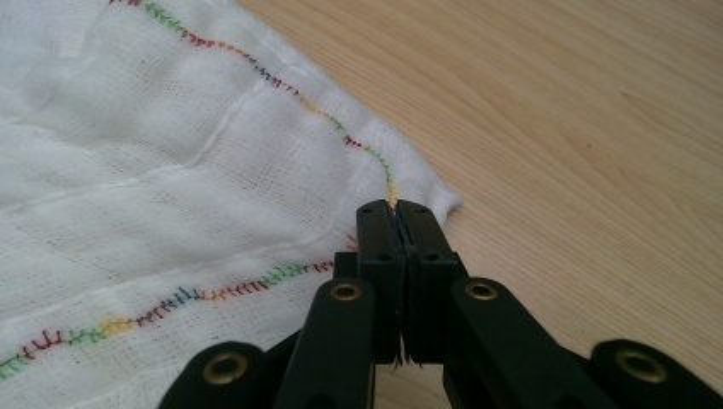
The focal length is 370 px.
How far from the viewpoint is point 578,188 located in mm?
172

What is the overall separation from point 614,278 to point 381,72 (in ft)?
0.451

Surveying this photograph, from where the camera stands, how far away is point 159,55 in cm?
12.7

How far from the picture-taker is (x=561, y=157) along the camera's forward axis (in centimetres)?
17.8

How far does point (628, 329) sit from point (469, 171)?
8.9 centimetres

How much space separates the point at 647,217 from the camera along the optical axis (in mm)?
173

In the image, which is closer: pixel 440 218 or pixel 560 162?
pixel 440 218

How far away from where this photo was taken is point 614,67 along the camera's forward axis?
0.713ft

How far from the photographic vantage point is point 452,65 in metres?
0.190

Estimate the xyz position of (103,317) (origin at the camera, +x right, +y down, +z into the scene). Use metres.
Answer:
(-0.062, 0.028, 0.089)

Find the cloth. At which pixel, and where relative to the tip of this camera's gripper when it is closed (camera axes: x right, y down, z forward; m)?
(171, 196), offset (-0.063, -0.009, -0.006)

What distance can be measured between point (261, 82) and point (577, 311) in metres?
0.152

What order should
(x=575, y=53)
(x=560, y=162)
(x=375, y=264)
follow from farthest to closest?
1. (x=575, y=53)
2. (x=560, y=162)
3. (x=375, y=264)

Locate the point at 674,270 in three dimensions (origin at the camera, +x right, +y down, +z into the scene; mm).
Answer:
(139, 29, 163)

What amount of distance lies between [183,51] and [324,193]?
0.074 metres

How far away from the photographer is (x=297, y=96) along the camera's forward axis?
0.145 meters

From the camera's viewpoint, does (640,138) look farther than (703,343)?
Yes

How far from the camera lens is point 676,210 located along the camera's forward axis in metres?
0.179
